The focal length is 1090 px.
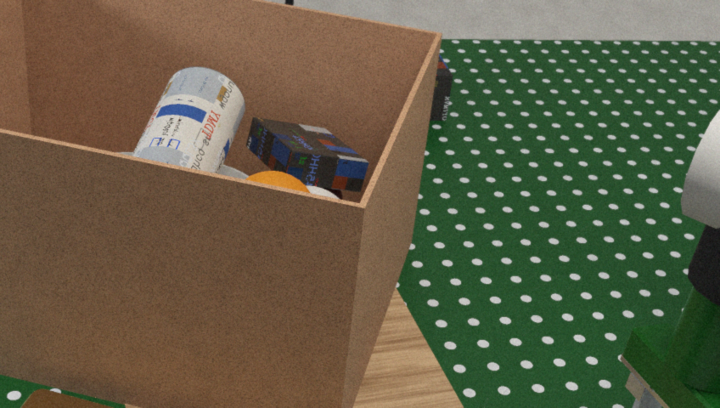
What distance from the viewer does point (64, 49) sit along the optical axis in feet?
3.406

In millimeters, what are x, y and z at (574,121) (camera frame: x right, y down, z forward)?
(259, -100, 1317)

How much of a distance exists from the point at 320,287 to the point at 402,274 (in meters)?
0.287

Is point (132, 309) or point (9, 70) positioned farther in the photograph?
point (9, 70)

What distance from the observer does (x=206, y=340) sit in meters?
0.784

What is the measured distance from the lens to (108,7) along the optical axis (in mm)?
1004

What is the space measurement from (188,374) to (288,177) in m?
0.167

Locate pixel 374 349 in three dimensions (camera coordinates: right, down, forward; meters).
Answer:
(0.013, 0.123, 0.919)

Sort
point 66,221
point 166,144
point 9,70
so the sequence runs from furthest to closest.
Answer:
point 9,70 > point 166,144 > point 66,221

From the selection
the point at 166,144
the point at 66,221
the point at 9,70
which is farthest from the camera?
the point at 9,70

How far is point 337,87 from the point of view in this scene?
99.1 centimetres

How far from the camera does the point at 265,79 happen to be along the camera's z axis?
3.295 feet

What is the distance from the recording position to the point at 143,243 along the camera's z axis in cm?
75.2

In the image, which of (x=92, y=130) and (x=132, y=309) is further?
(x=92, y=130)

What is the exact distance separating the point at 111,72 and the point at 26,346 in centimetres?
31.4

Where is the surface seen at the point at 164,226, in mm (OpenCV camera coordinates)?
(-133, 15, 741)

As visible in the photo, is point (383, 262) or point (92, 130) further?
point (92, 130)

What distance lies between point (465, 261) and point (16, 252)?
43.5 centimetres

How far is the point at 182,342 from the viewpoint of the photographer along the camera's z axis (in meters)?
0.791

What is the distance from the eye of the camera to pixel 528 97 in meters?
1.360

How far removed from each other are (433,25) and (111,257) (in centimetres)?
290.7

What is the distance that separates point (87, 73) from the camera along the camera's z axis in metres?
1.046

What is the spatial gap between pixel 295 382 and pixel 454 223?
36.0cm
